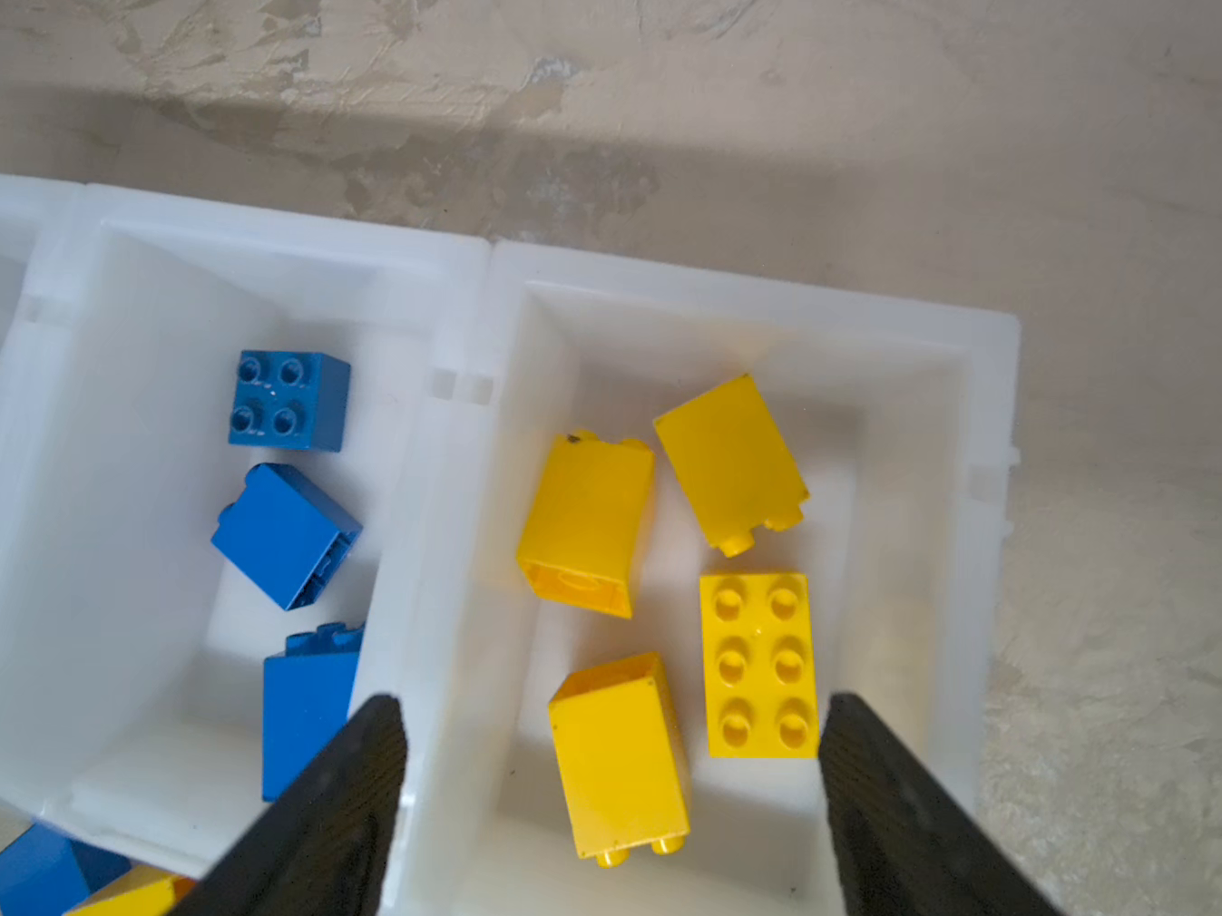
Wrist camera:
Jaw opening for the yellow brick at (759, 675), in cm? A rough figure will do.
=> Something like 3 centimetres.
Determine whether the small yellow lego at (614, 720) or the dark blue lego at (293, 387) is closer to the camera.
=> Pretty sure it's the small yellow lego.
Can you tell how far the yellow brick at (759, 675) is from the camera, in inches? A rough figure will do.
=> About 7 inches from the camera.
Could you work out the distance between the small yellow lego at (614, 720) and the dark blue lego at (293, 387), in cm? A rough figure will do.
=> They're about 15 centimetres apart.
